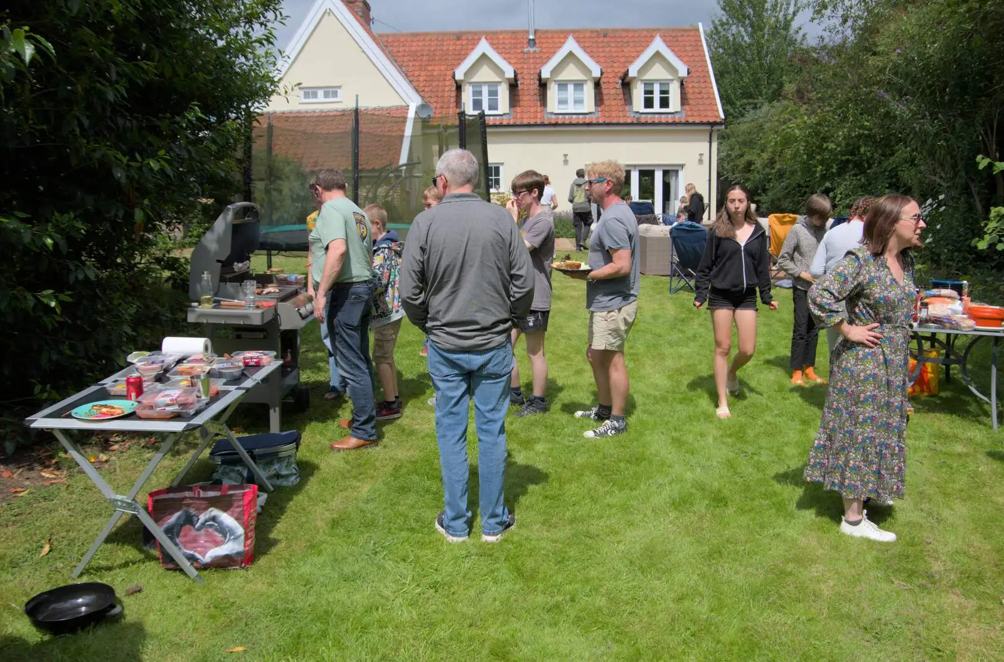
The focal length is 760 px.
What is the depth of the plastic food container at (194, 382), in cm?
365.2
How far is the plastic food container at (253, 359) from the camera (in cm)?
421.7
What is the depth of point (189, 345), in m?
4.172
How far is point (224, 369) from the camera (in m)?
3.955
